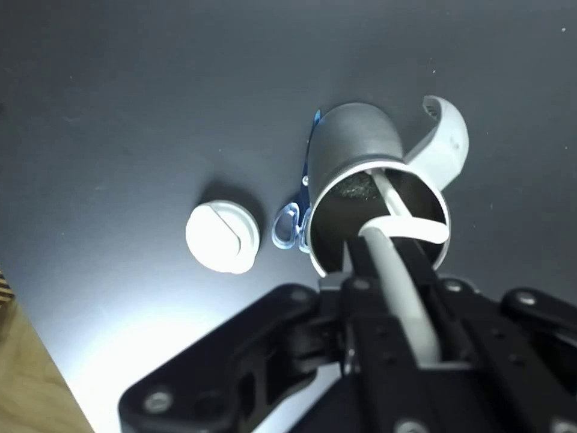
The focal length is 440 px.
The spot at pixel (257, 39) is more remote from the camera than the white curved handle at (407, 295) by 31.7cm.
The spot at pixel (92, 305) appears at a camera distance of 59.8cm.
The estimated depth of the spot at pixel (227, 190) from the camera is 51.1cm.
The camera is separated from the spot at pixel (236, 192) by 51.1cm.
